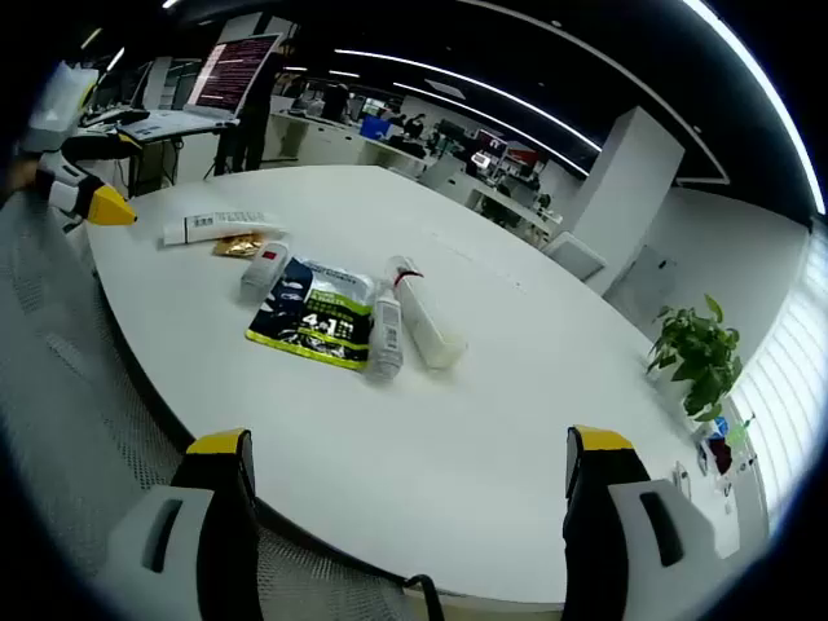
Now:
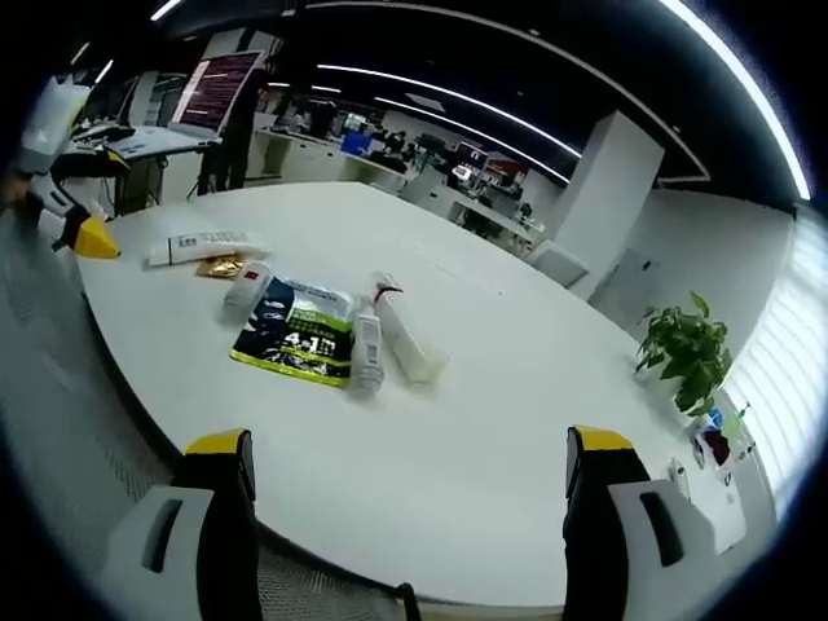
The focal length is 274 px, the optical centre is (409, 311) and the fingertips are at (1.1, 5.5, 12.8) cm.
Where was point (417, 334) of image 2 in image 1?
[437, 319]
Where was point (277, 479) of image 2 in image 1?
[288, 463]
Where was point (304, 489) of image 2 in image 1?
[315, 474]
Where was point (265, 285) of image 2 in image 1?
[283, 265]
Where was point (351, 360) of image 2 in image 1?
[369, 343]
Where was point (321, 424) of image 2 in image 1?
[337, 408]
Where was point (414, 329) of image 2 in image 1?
[434, 314]
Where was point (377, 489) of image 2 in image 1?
[390, 476]
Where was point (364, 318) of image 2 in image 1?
[384, 302]
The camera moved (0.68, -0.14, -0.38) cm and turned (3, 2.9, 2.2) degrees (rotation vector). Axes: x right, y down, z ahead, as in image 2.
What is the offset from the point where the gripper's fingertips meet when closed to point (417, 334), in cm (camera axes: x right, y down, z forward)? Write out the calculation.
Same point in image 1: (437, 319)
Lens distortion: small
Corrected for the turn = (437, 319) rotated by (-3, -2.9, -2.2) degrees = (424, 333)
Disparity in x = 424 - 417 = 7 px, too small to triangulate
Depth ≈ 28.9 cm
Right of the camera = (x - centre x) · depth / focal length = (417 - 409) · 28.9 / 274 = 0.8 cm
Down from the camera = (y - centre y) · depth / focal length = (334 - 311) · 28.9 / 274 = 2.4 cm
From the fingertips = (right, down, depth) - fingertips = (0.8, 2.4, 28.9) - (1.1, 5.5, 12.8) = (-0.3, -3.1, 16.1) cm
Between the fingers? no
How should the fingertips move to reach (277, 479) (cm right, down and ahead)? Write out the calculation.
Same point in image 1: (288, 463)
Lens distortion: too large to triangulate
Depth ≈ 14.8 cm
Right of the camera ≈ -9.2 cm
Down from the camera ≈ 11.8 cm
From the fingertips = (right, down, depth) - fingertips = (-9.2, 11.8, 14.8) - (1.1, 5.5, 12.8) = (-10.3, 6.3, 2.0) cm
Between the fingers? no
